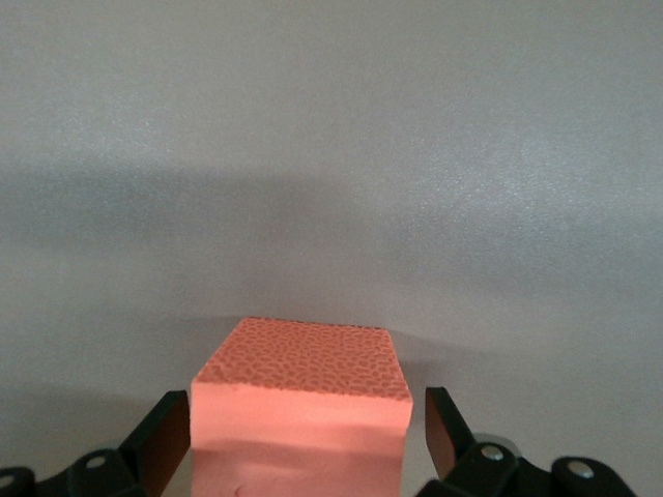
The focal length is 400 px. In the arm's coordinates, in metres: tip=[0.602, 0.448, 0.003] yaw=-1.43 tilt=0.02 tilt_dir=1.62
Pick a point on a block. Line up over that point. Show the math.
Block: pixel (303, 404)
Going straight down, the gripper lands at: (307, 395)
Error right in the image ≈ 0.004 m
Error up in the image ≈ 0.025 m, after correcting for the viewing angle (in raw pixels, the point is below the landing spot)
Image right, in the arm's axes = (cos(yaw), sin(yaw)) = (cos(-1.43), sin(-1.43)) = (0.140, -0.990)
Image up, in the arm's axes = (-sin(yaw), cos(yaw)) = (0.990, 0.140)
Move = error right * image right + error up * image up = 0.004 * (0.140, -0.990) + 0.025 * (0.990, 0.140) = (0.025, 0.000) m
New position = tip + move = (0.602, 0.448) + (0.025, 0.000) = (0.627, 0.448) m
Distance to move = sqrt(0.025^2 + 0.000^2) = 0.025 m
Lined up before moving (within 0.02 m)? 0.025 >= 0.02, so no
